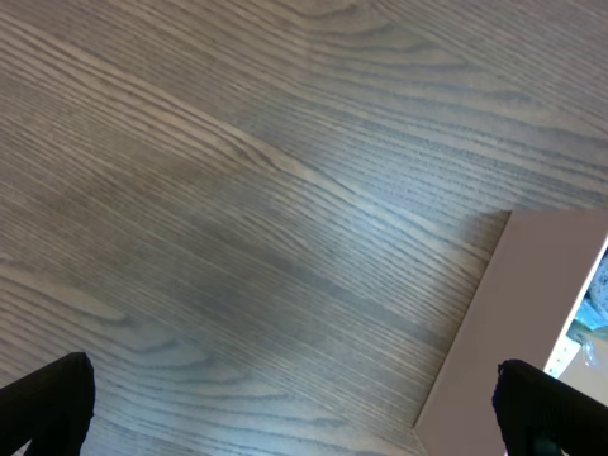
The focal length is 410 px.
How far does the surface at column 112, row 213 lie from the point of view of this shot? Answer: Roughly 0.301 m from the viewpoint.
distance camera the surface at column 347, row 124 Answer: 0.305 m or so.
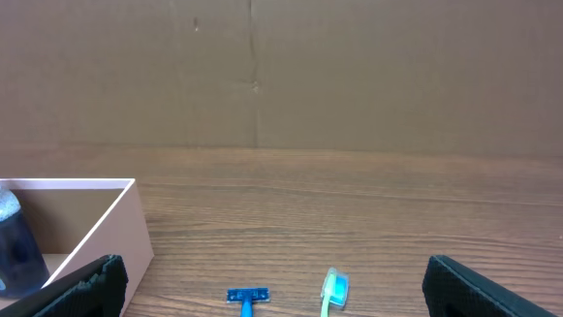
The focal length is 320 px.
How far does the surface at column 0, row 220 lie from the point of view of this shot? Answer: Roughly 0.271 m from the viewpoint.
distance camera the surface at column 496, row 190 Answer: 0.492 m or so.
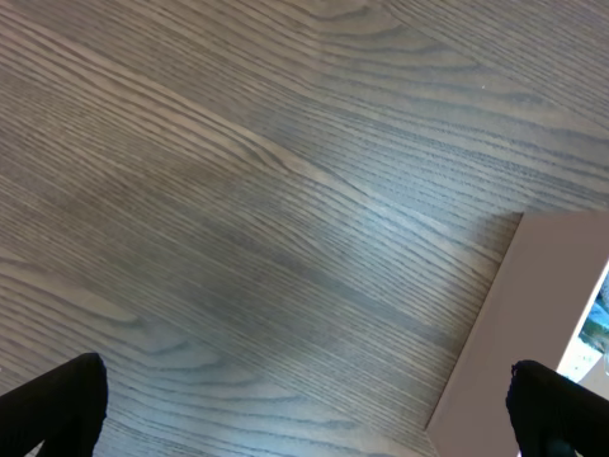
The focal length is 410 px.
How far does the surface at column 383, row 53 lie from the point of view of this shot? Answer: Roughly 0.303 m from the viewpoint.
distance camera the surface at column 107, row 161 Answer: 0.304 m or so.
